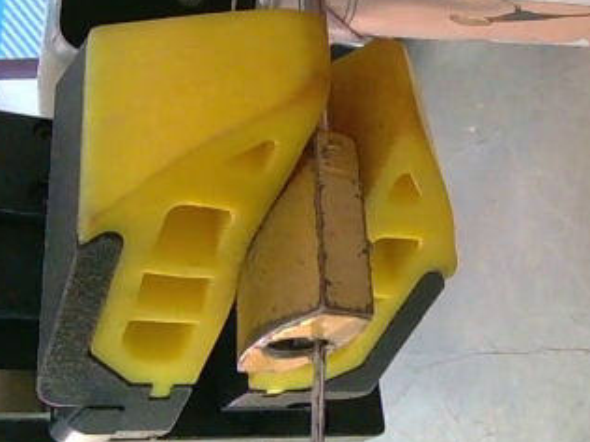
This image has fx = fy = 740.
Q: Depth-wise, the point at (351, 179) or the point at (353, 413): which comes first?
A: The point at (351, 179).
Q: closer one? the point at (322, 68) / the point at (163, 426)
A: The point at (322, 68).
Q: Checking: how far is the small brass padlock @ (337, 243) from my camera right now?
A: Approx. 94 millimetres.
